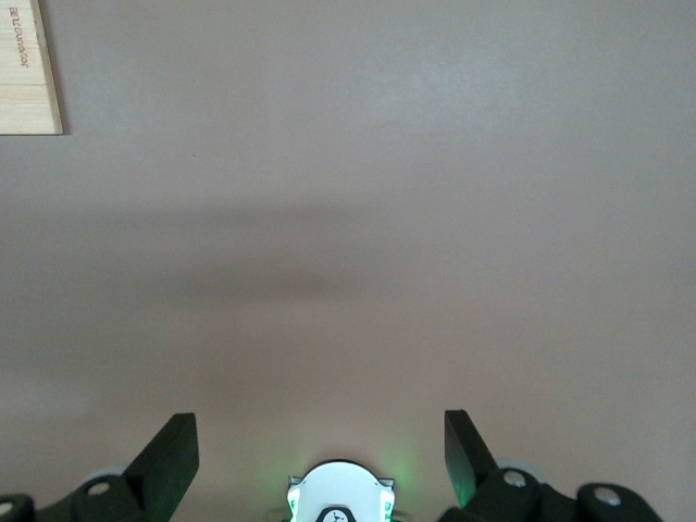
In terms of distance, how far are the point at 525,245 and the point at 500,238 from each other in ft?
0.13

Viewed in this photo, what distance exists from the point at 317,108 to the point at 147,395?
1.792ft

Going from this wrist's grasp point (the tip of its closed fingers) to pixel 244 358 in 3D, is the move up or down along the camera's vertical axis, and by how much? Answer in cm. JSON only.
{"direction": "down", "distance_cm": 9.5}

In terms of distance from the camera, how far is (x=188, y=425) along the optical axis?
5.71 inches

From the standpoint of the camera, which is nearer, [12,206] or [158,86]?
[158,86]

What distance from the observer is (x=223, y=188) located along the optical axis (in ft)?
2.00

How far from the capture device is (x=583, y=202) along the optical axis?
594 mm

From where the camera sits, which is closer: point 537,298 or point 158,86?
point 158,86

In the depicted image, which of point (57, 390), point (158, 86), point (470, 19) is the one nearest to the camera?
point (470, 19)

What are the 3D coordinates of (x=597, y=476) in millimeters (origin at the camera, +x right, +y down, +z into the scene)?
(426, 369, 719)

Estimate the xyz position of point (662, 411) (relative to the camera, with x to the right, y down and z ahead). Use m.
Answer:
(0.508, 0.243, 0.679)

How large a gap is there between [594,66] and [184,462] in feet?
2.10

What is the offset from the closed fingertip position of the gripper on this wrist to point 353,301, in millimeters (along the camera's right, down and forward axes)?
(16, 0, 485)

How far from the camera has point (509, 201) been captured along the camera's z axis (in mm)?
598

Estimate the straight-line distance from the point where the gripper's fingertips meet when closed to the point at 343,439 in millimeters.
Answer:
606

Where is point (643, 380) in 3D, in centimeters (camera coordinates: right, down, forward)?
(46.7, 18.7, 66.5)

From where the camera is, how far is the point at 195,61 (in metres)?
0.56

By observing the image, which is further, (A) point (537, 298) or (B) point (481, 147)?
(A) point (537, 298)

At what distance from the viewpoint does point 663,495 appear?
0.72 metres

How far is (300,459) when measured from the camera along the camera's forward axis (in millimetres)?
734

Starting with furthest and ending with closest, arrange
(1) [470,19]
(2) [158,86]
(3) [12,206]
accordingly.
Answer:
1. (3) [12,206]
2. (2) [158,86]
3. (1) [470,19]

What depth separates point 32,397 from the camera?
720 millimetres

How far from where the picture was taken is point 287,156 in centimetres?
59.3

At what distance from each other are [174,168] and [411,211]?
347 mm

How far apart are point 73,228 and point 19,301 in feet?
0.54

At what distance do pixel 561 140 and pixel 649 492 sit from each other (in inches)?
24.69

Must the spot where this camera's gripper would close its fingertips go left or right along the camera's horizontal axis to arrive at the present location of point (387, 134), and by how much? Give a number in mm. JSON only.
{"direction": "right", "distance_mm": 62}
